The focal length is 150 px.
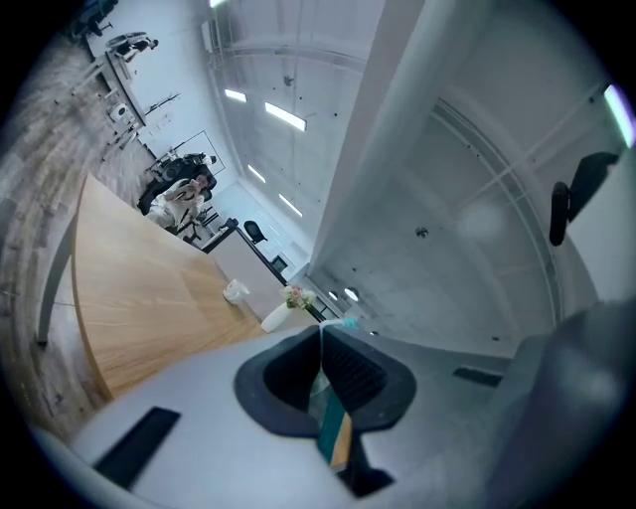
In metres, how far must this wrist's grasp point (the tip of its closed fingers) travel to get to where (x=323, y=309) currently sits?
6.516

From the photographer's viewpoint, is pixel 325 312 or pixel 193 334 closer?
pixel 193 334

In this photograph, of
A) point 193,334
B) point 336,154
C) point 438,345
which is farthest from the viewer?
point 438,345

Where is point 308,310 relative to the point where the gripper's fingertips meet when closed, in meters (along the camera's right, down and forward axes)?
(-0.068, 0.285, 0.722)

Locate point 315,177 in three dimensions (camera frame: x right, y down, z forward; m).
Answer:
(-0.089, -1.985, 3.712)

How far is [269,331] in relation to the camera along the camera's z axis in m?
0.711

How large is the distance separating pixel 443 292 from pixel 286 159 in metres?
5.514

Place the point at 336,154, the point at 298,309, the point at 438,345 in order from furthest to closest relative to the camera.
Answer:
the point at 438,345 → the point at 336,154 → the point at 298,309

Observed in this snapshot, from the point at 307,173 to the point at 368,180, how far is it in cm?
245.3

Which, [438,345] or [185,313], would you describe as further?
[438,345]

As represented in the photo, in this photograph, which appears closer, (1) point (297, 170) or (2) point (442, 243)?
(2) point (442, 243)

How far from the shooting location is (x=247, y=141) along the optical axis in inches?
166.97

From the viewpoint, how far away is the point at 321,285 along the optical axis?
246.35 inches

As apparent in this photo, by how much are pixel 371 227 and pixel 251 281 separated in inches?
131.36

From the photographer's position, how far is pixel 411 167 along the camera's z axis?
2.057 meters

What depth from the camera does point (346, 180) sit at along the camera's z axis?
1507 millimetres

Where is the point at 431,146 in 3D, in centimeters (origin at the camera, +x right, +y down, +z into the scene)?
(165.4, -155.4, 160.7)

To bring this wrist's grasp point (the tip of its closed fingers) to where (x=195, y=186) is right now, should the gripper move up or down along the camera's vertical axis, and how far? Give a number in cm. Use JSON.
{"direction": "up", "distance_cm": 72.1}

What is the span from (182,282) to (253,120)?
5.160m

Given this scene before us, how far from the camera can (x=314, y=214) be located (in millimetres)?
4906

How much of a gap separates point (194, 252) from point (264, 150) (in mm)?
4967

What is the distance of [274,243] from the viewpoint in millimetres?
5277

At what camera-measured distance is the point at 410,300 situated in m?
4.069

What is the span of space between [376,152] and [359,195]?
833mm

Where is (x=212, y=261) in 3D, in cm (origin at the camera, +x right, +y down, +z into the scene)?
(-62.2, 5.6, 76.4)

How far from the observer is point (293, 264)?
17.670 ft

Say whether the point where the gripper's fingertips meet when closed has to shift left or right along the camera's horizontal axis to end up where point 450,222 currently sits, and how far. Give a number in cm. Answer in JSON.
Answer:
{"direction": "right", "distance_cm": 229.8}
